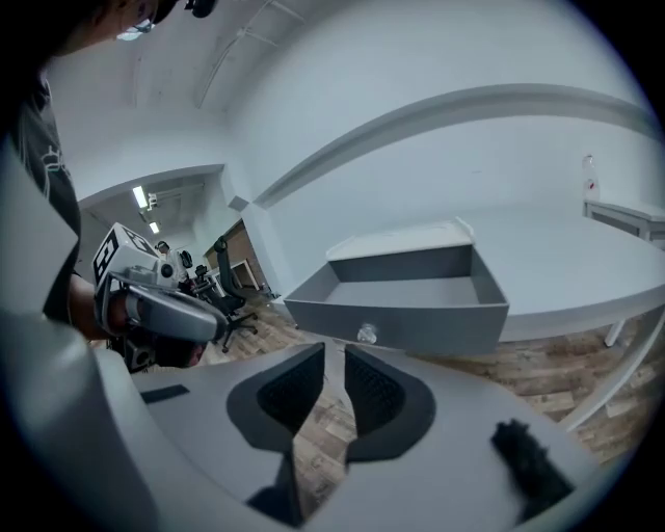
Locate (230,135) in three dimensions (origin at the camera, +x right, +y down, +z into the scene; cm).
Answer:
(-135.6, -171.2, 148.3)

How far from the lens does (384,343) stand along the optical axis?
15.0cm

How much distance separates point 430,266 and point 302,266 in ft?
5.853

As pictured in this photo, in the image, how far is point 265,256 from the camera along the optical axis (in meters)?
2.001

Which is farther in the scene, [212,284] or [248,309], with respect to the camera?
[248,309]

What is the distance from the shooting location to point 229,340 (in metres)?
1.526

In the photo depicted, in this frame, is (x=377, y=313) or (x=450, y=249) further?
(x=450, y=249)

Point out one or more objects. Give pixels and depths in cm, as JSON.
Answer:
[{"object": "knob", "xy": [367, 333], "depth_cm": 14.4}]

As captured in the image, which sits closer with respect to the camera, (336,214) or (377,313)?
(377,313)

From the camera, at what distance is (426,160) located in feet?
2.680

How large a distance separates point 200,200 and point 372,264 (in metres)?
4.443

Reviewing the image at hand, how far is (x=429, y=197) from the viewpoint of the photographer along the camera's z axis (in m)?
0.908

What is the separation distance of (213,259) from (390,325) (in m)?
5.040

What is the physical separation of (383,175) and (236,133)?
189.7 centimetres

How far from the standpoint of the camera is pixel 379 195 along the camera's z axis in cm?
109.0

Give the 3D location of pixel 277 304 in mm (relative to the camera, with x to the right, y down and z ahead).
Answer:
(-126, 90, 340)

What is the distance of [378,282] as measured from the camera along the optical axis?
0.261 meters

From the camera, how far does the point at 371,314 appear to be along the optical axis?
14.2 cm
